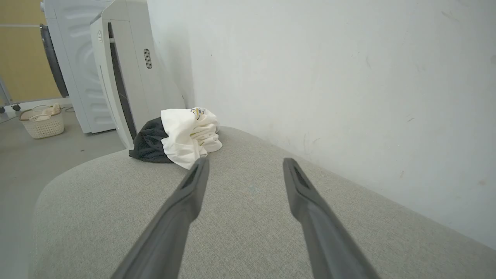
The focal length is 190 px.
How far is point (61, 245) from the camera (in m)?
0.250
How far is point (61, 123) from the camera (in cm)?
150.2
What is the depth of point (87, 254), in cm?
23.5
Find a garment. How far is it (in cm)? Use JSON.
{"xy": [178, 139], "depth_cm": 36.3}
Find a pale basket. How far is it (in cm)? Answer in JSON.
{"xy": [42, 123], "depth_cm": 139.1}
